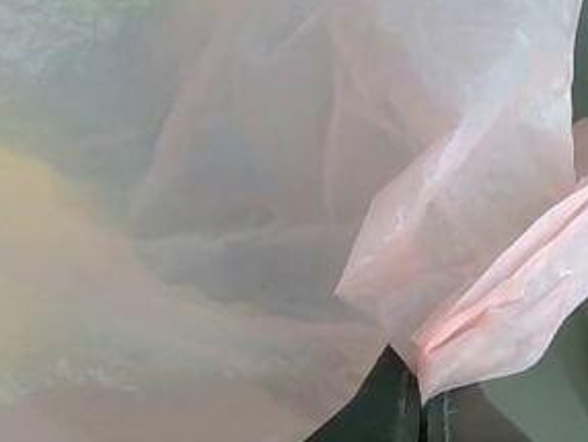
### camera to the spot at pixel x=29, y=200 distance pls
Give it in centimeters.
29.3 centimeters.

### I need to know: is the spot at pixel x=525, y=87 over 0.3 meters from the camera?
No.

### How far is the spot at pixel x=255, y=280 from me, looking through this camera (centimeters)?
28.7 centimeters.

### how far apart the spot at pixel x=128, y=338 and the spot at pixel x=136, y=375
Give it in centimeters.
1.3 centimeters.

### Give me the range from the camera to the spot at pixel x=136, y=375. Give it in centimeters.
28.0 centimeters.

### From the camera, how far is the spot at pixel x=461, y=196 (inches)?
6.2 inches.

